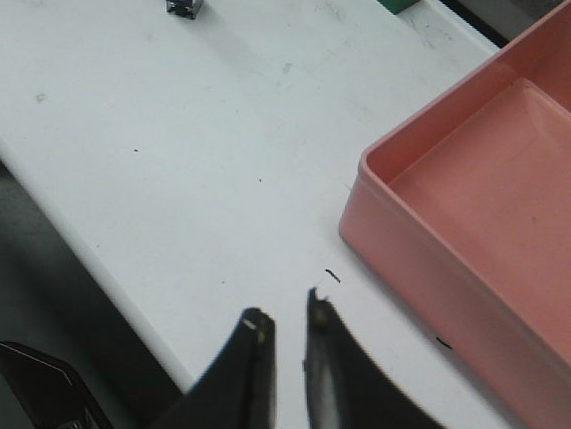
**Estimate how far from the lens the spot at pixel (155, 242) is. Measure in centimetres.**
~37.4 cm

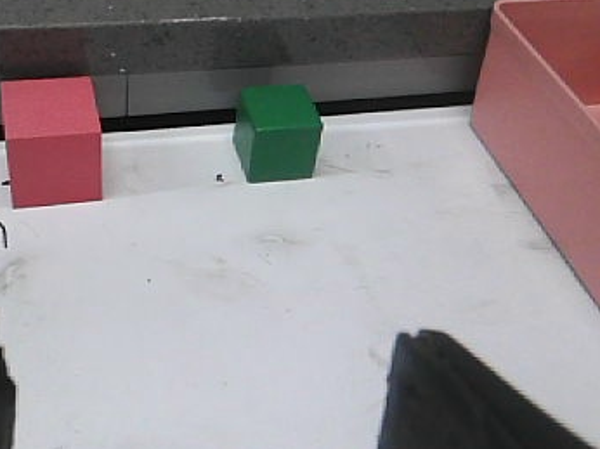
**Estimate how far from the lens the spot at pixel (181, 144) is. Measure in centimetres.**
~61.2 cm

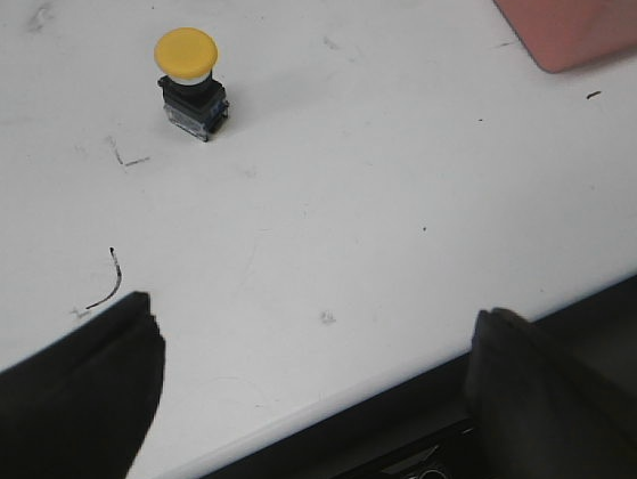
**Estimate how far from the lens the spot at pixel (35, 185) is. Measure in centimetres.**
~37.9 cm

